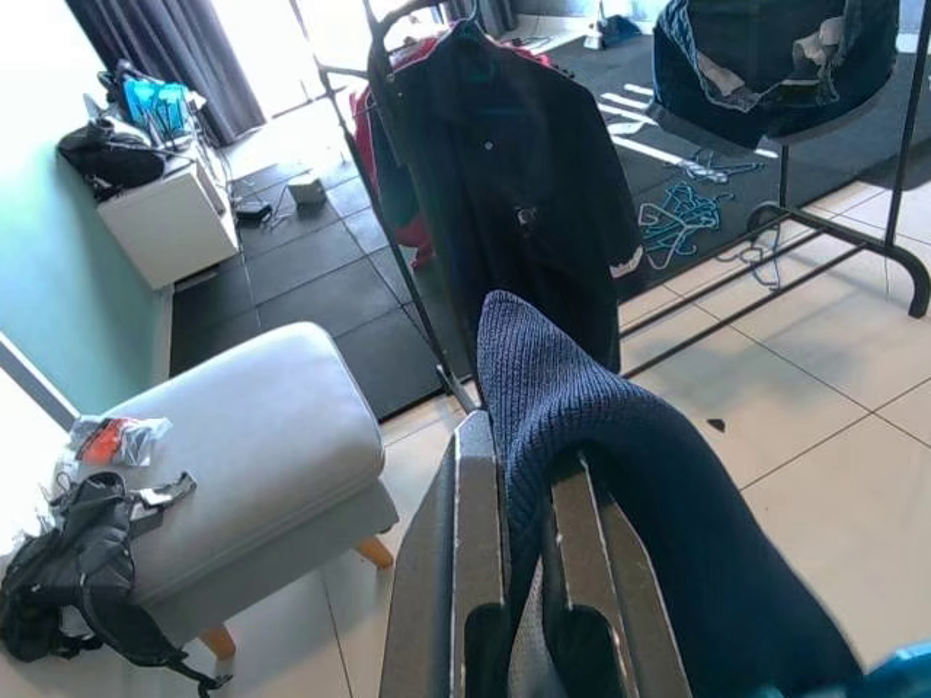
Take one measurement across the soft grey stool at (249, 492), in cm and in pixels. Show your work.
Real size ~ 37.5 cm
Opposite edges: (134, 550), (377, 429)
Size in pixels = sqrt((377 - 134)**2 + (550 - 429)**2) = 271 px
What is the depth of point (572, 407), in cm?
8.1
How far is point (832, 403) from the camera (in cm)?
114.9
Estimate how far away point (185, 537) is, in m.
0.82
